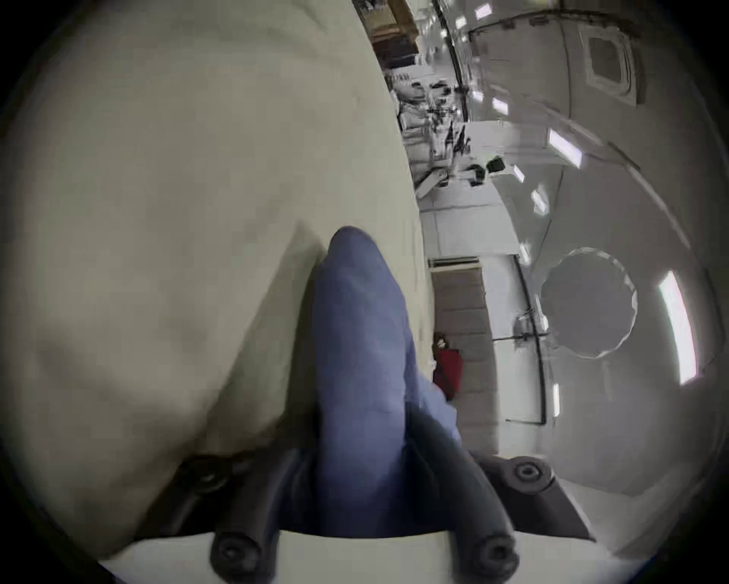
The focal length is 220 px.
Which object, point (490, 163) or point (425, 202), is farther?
point (425, 202)

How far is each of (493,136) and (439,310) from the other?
5669 mm

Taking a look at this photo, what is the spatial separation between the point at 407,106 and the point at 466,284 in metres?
4.286

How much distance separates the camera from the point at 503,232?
2685 mm

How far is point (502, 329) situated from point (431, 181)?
5599mm

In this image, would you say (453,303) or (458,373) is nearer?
(458,373)

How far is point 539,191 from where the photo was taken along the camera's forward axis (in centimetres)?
554.5

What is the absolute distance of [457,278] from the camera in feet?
4.316

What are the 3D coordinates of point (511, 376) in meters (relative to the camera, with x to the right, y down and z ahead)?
(4.365, 2.487, 5.158)

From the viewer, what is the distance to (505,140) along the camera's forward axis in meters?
3.883

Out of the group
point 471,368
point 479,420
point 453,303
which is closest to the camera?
point 479,420

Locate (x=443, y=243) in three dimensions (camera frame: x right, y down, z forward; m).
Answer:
(1.138, -0.709, 2.938)

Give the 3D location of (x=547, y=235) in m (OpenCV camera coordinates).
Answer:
(6.880, -2.176, 6.028)

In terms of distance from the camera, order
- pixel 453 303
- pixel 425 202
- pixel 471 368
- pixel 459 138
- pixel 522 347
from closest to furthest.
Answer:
pixel 471 368, pixel 453 303, pixel 459 138, pixel 425 202, pixel 522 347

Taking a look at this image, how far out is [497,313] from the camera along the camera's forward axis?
6.121 meters

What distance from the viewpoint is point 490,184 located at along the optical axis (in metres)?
3.130

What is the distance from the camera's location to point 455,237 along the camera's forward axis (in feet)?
9.558

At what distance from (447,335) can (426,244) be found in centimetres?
219.1

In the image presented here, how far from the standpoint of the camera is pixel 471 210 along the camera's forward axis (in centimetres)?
302.6

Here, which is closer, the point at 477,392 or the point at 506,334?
the point at 477,392

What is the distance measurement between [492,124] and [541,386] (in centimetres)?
735.1

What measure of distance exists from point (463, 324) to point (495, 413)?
0.510m

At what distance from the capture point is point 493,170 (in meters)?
2.013
